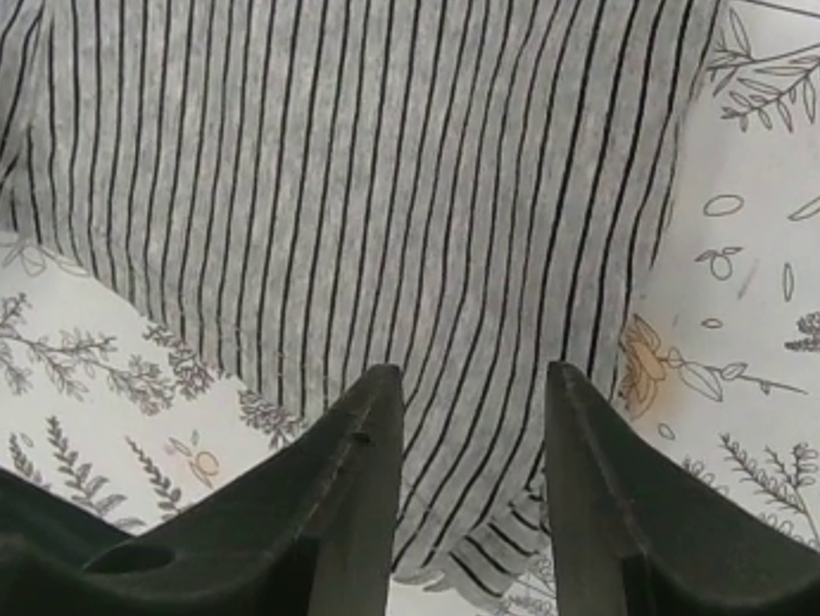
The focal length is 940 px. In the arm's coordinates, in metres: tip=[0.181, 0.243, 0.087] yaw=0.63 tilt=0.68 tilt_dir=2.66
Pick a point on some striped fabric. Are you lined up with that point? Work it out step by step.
Striped fabric: pixel (350, 17)
Going straight down, the gripper lands at: (579, 273)
Error right in the picture ≈ -0.057 m
Error up in the picture ≈ 0.055 m
Picture right, in the arm's axes = (cos(yaw), sin(yaw)) = (cos(0.63), sin(0.63)) = (0.808, 0.589)
Picture up, in the arm's axes = (-sin(yaw), cos(yaw)) = (-0.589, 0.808)
Move = error right * picture right + error up * picture up = -0.057 * (0.808, 0.589) + 0.055 * (-0.589, 0.808) = (-0.078, 0.011) m
New position = tip + move = (0.181, 0.243) + (-0.078, 0.011) = (0.103, 0.254) m
Length of the move = sqrt((-0.078)^2 + 0.011^2) = 0.079 m
Lined up (within 0.02 m)? 0.079 >= 0.02, so no
